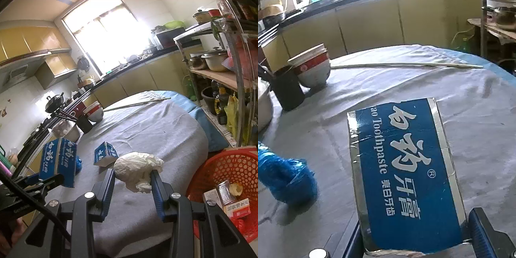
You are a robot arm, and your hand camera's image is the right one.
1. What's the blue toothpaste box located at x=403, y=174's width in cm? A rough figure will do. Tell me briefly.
Approximately 5 cm.
